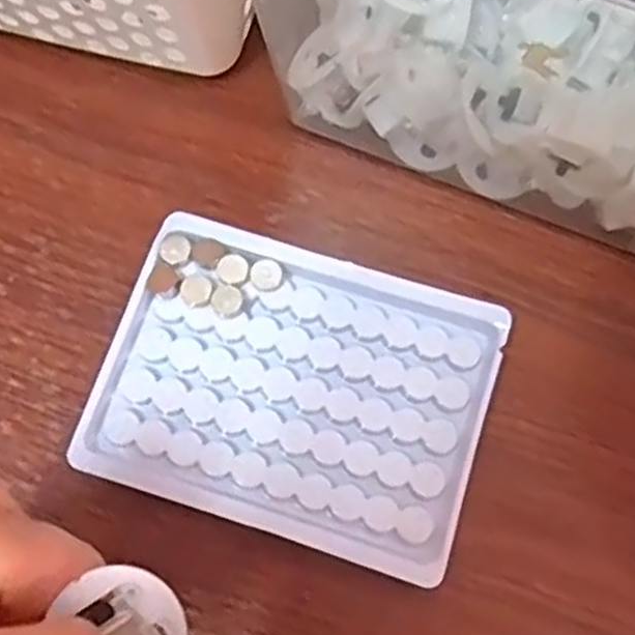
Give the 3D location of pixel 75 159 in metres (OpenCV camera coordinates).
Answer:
(-0.097, -0.064, 0.329)

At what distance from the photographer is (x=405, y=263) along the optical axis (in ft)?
1.070

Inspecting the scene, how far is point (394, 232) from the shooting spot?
1.076 feet

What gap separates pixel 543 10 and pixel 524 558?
190 millimetres

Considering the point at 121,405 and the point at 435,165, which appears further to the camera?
the point at 435,165

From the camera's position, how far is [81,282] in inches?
12.30

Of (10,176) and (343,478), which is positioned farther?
(10,176)

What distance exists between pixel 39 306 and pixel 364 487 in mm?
140

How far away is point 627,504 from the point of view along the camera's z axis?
0.289 metres

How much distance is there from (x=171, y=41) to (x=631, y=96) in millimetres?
163

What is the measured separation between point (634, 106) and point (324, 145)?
0.117 m

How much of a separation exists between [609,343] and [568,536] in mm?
74

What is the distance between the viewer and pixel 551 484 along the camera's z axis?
0.954 ft

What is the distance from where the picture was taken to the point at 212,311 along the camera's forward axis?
11.46 inches

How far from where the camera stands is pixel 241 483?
275mm

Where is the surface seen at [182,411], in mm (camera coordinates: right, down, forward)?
(-46, 32, 283)

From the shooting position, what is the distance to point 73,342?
30.5 cm

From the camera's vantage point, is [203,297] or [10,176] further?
[10,176]

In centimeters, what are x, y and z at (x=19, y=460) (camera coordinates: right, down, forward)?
(-10.7, 5.1, 29.4)

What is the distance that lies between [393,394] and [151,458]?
85mm

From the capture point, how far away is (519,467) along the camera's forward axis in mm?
292
